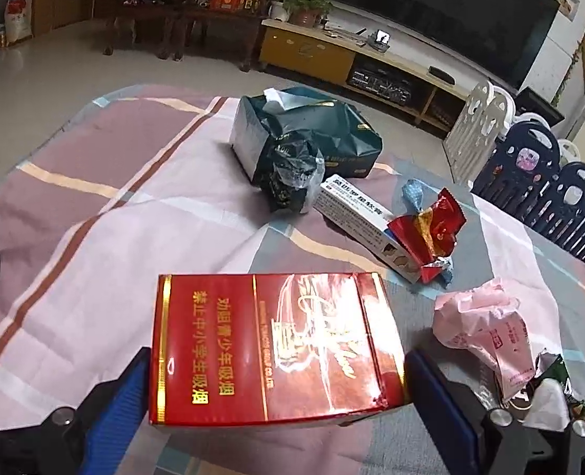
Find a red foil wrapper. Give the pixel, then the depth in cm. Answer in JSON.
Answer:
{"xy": [429, 233], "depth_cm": 29.4}

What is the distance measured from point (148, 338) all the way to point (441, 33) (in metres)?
2.671

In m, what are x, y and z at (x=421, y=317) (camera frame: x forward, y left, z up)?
(0.269, -0.116, -0.070)

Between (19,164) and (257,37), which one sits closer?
(19,164)

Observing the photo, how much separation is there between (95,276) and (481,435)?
24.8cm

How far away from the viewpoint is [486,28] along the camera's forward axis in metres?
1.751

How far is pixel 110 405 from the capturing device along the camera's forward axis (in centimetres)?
7.0

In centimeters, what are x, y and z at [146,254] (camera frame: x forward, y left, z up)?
(23.7, 11.5, -1.2)

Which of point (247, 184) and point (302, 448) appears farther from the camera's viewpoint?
point (247, 184)

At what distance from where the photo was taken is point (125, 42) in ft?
7.252

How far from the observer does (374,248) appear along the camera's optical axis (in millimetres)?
307

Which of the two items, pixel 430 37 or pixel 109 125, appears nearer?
pixel 109 125

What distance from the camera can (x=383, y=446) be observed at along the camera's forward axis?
0.178 metres

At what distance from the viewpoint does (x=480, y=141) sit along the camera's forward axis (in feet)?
4.763

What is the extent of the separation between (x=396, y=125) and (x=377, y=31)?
74.2 centimetres

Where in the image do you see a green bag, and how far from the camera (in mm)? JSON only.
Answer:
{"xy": [310, 132], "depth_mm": 322}

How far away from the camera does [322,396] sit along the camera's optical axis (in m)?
0.094

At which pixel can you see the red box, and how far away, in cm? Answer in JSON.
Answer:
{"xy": [273, 346], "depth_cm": 10.2}

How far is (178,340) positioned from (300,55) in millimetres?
2230

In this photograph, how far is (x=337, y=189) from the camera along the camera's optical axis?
321 mm

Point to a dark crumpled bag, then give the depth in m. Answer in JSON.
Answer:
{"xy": [292, 177], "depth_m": 0.270}

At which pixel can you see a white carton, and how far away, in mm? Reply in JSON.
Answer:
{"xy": [358, 214], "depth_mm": 307}
